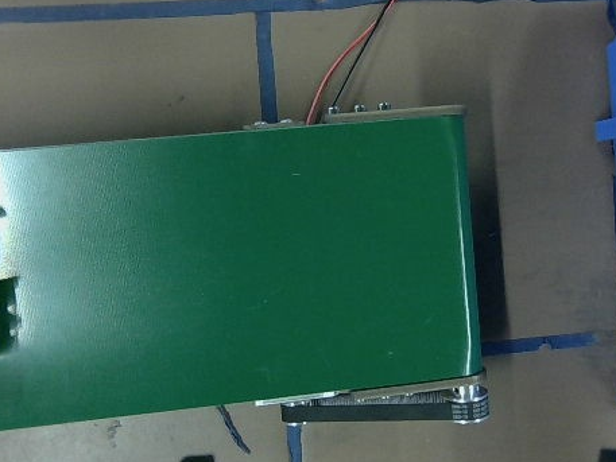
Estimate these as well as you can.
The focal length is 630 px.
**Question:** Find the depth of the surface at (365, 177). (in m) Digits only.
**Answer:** 0.349

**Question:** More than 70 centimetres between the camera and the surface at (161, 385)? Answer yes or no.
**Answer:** No.

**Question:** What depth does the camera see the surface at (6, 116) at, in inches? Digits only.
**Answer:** 16.2

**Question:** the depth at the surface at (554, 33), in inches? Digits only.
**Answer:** 16.4

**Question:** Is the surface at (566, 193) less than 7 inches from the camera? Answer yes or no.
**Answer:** No.

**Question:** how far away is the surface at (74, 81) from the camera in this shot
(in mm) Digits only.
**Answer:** 411

